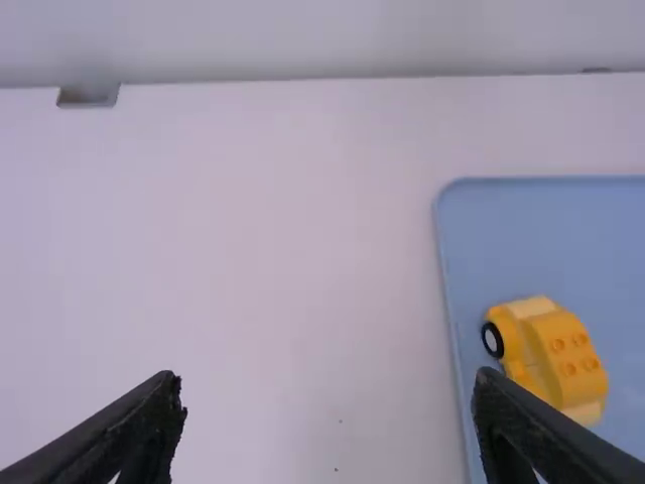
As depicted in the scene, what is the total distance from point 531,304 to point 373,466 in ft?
0.561

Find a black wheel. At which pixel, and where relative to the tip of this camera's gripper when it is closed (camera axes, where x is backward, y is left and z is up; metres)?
(493,340), offset (-0.212, -0.131, -0.038)

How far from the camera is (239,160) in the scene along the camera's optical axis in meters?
0.398

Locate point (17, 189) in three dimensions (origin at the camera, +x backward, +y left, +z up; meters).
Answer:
(-0.386, 0.302, 0.057)

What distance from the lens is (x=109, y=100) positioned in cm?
43.0

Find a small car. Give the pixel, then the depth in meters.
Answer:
(534, 344), 0.274 meters

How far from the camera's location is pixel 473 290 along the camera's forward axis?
1.110 feet

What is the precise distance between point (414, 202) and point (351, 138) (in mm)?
95

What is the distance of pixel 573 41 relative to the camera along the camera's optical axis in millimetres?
429

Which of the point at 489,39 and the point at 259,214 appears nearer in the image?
the point at 259,214

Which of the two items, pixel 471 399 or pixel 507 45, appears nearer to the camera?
pixel 471 399

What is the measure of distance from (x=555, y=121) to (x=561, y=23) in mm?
100

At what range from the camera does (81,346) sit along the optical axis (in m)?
0.326

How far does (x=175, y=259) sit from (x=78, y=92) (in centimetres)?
25.0

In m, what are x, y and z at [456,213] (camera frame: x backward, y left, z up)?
(-0.367, -0.123, 0.031)

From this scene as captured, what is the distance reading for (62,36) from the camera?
0.413 m

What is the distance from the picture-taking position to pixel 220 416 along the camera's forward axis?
30.5 cm

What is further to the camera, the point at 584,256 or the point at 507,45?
the point at 507,45

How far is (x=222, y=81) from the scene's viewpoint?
464 millimetres
